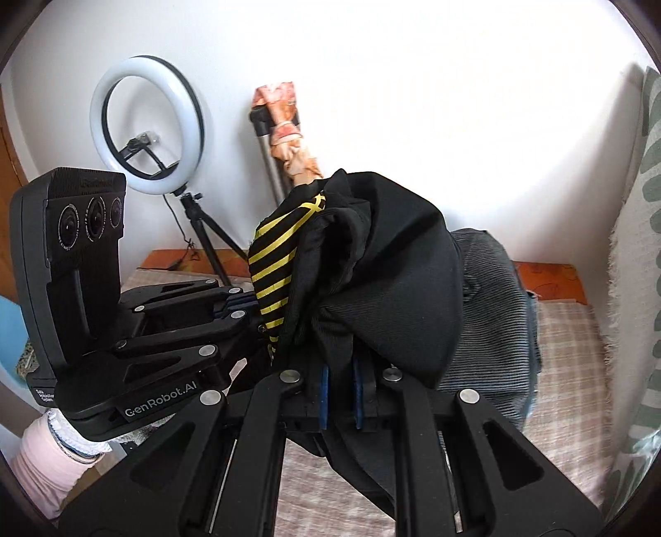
Prompt: Give me the depth of the spot at pixel (x=417, y=185). Use centimeters. A rough figure will do. Just the number.
Response: 34

Prompt: Which one's nearer, the spot at pixel (x=279, y=234) or the spot at pixel (x=129, y=215)?
Response: spot at pixel (x=279, y=234)

Prompt: Estimate how far the spot at pixel (x=311, y=219) lies from the spot at pixel (x=129, y=215) in the physical scene. Use centimeters. A rough figure will do. Just the number.
Response: 82

